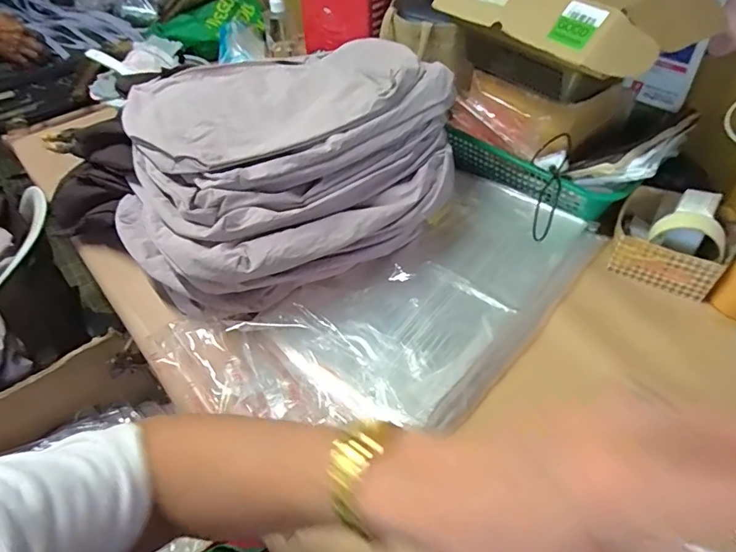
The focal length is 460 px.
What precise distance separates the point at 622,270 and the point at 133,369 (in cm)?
79.1

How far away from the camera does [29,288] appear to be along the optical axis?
852mm

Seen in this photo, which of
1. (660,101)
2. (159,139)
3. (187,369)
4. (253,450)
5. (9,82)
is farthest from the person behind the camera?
(9,82)

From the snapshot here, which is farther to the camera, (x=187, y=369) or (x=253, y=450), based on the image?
(x=187, y=369)

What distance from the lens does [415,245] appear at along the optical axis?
0.671m

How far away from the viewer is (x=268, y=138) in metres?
0.568

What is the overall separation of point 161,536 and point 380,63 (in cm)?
63.5

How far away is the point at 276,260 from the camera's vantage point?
1.621 ft

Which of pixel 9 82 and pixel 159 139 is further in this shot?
pixel 9 82

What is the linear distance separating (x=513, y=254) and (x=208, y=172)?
40.6cm

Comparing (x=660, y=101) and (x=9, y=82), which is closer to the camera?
(x=660, y=101)

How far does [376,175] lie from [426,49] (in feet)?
1.311

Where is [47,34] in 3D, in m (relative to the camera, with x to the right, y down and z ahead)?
(-0.947, -0.715, 1.373)

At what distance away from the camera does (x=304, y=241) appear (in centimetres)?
51.1

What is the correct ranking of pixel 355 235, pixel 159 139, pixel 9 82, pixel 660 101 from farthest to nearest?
pixel 9 82 → pixel 660 101 → pixel 159 139 → pixel 355 235

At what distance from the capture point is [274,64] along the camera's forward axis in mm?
693

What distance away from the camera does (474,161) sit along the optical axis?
773mm

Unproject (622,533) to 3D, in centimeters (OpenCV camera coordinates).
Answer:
(8.8, 8.9, 16.1)

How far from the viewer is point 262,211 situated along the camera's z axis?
50.0cm

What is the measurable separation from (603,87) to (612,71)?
132 mm

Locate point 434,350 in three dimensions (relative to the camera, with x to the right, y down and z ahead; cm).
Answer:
(7.5, 8.5, 52.5)

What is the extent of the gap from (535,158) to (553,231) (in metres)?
0.137

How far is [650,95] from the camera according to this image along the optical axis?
2.421ft
